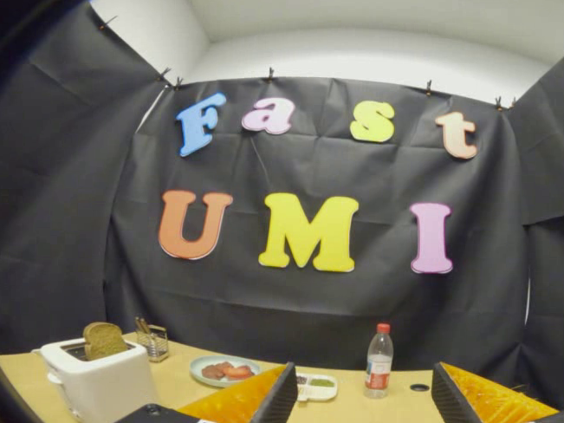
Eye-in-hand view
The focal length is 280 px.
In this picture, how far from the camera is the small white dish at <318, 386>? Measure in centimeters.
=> 57.8cm
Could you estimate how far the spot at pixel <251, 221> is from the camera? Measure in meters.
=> 1.088m
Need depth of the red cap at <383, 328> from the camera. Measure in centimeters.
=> 55.8cm
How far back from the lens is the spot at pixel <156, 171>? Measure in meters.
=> 1.199m
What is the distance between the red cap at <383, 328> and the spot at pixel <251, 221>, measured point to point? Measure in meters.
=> 0.685m
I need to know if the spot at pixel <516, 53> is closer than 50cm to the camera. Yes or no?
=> no
